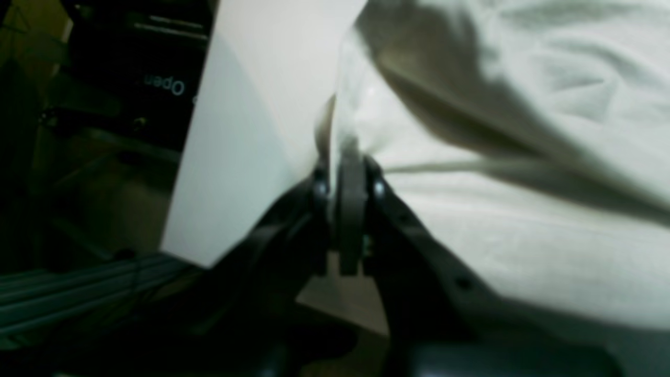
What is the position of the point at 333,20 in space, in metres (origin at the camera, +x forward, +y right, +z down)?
(0.222, -0.006, -0.134)

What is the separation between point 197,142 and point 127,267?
410 mm

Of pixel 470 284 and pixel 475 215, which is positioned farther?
pixel 475 215

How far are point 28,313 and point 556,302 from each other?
591mm

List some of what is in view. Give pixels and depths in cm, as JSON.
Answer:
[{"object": "table", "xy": [251, 131], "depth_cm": 23.4}, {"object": "cloth", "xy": [523, 157], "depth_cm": 17.2}]

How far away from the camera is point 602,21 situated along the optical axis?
0.162 m

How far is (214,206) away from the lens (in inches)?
9.40

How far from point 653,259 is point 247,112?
0.292m

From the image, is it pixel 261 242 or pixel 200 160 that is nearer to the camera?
pixel 261 242

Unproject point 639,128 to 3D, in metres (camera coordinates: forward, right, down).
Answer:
(0.158, 0.170, -0.036)

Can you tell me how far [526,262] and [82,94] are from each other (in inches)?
39.79

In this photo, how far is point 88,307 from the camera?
0.446 meters

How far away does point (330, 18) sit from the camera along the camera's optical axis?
22.3 centimetres

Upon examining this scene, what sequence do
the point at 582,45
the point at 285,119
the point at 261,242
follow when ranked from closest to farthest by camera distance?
the point at 261,242
the point at 582,45
the point at 285,119

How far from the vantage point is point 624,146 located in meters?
0.157

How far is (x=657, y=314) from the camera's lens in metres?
0.161

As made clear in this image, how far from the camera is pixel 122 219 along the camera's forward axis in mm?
1228

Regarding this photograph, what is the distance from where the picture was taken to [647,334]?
0.533 feet
